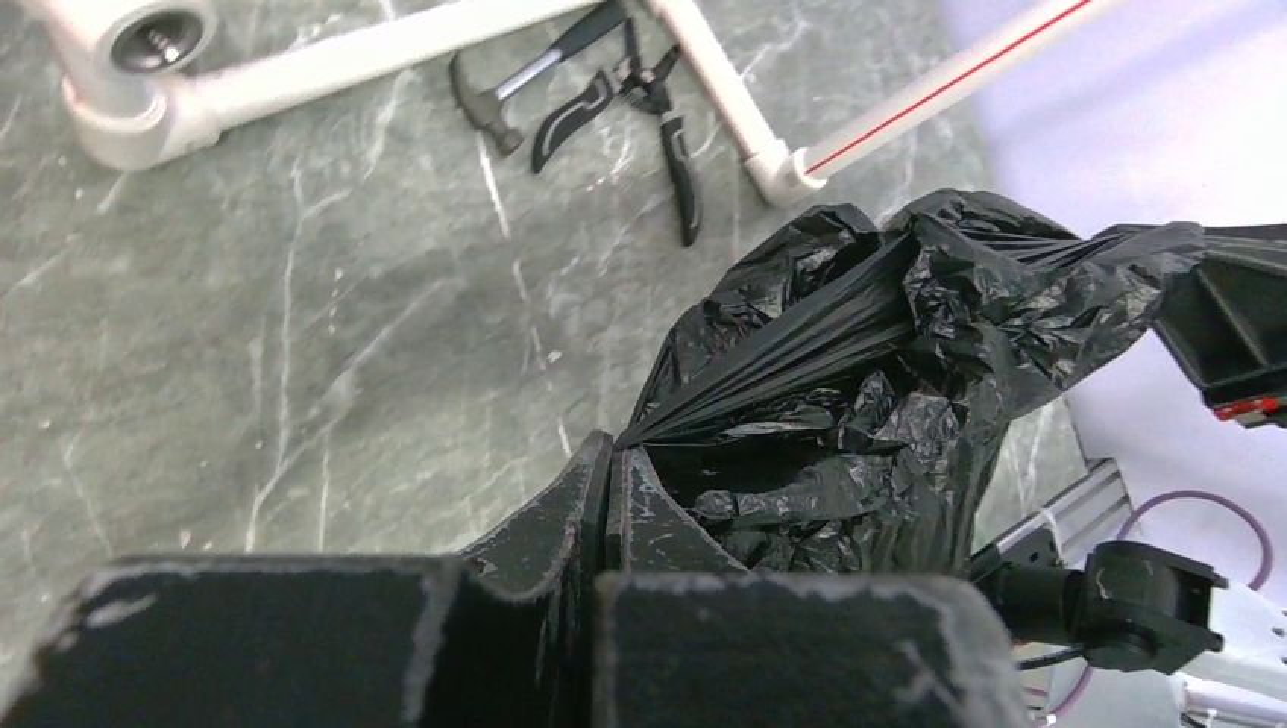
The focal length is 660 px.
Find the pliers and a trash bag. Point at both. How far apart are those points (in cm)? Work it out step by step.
Pliers: pixel (636, 82), depth: about 47.0 cm
Trash bag: pixel (850, 370), depth: about 20.8 cm
Offset in the image plane: about 21.8 cm
Depth offset = 47.0 - 20.8 = 26.2 cm
Straight-line distance = sqrt(offset in the image plane^2 + depth offset^2) = sqrt(21.8^2 + 26.2^2) = 34.1 cm
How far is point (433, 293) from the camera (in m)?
0.37
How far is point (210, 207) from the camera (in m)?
0.32
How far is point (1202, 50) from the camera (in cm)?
61.2
